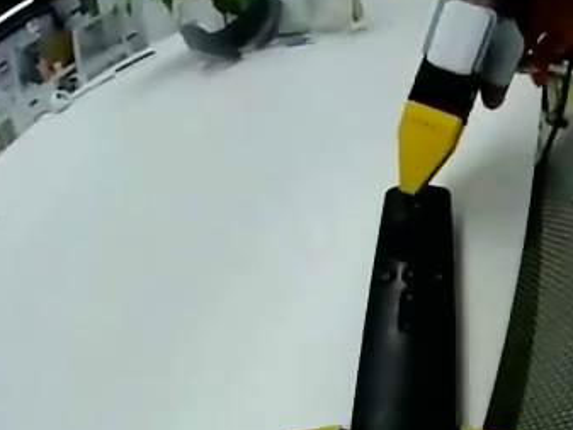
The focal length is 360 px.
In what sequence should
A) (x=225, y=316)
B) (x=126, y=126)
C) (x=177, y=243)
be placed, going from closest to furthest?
(x=225, y=316), (x=177, y=243), (x=126, y=126)

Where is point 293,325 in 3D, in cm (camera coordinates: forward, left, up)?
(15.9, -0.2, -5.0)

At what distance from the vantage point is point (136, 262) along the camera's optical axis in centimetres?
22.3

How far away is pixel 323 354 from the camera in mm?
144

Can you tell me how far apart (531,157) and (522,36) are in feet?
0.385

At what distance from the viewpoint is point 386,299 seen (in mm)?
135

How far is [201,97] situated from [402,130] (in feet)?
1.138

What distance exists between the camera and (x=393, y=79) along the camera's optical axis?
0.352m

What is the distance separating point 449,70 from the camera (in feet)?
0.416

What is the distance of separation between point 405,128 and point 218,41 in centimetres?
45.9

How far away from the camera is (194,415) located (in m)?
0.137

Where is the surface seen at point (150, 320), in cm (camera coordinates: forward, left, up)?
(18.4, 7.9, -5.4)

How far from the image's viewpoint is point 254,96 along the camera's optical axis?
388mm

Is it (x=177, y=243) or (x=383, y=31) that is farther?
(x=383, y=31)

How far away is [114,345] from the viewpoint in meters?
0.178

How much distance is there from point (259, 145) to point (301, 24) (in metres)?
0.398

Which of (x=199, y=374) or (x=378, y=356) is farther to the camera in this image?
(x=199, y=374)

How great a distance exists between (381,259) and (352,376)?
53 mm

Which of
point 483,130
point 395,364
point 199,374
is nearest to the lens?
point 395,364

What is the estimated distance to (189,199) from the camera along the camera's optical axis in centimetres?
26.0

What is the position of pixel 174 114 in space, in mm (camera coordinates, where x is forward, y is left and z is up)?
(414, 143, 120)

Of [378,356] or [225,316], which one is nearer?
[378,356]

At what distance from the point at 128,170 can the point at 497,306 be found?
331mm
